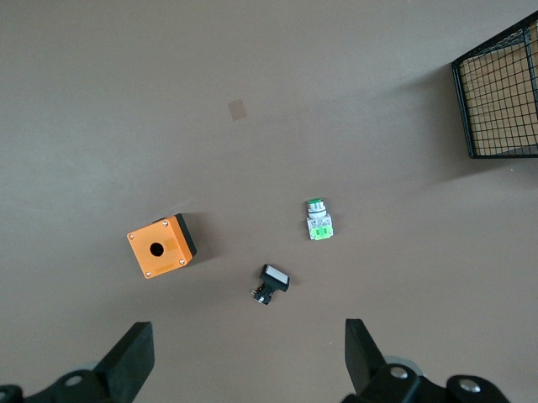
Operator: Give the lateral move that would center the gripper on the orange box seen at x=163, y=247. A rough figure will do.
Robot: 6 inches to the left
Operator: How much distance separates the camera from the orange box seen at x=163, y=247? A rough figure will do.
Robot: 20 inches
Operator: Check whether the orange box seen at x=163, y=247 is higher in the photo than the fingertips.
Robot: yes
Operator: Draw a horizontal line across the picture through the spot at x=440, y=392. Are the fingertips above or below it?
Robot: above
